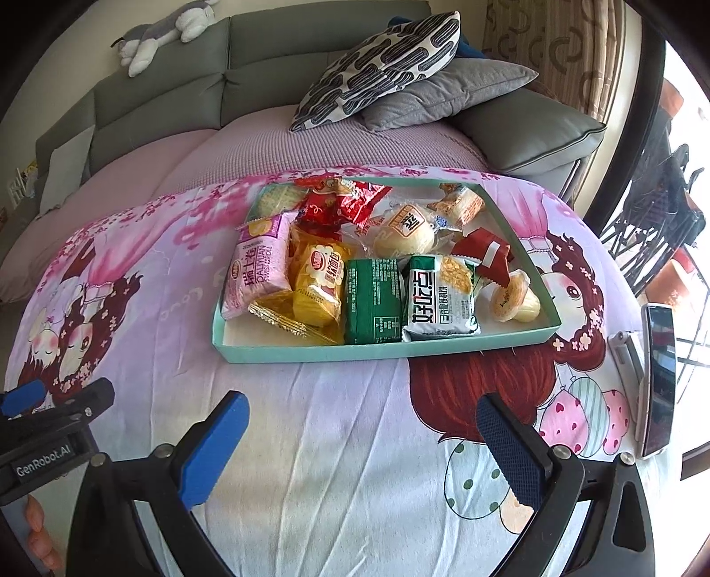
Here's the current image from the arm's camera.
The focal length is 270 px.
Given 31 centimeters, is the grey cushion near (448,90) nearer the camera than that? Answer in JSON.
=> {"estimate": false}
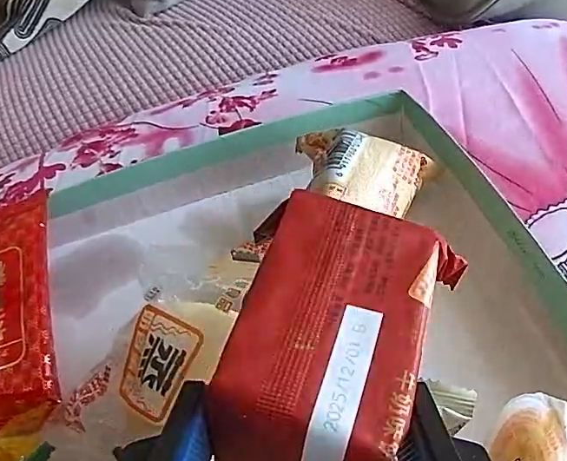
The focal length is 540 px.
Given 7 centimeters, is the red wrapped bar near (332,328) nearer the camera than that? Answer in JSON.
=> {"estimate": false}
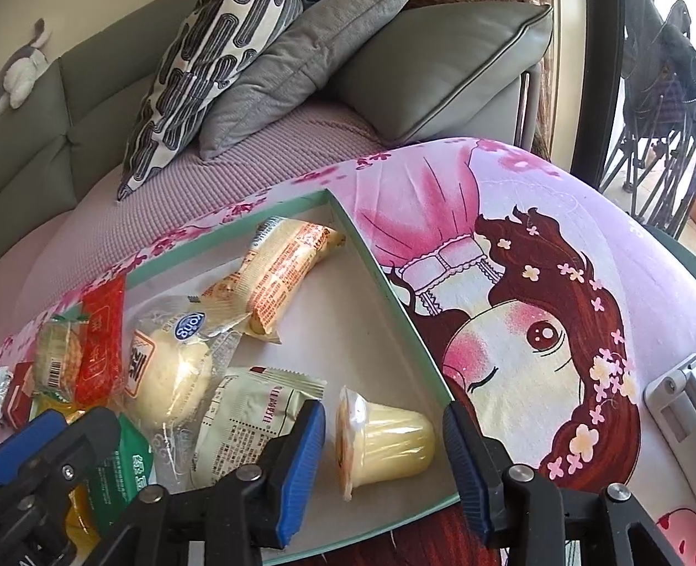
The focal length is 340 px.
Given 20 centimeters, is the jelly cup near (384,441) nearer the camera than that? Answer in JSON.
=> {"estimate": true}
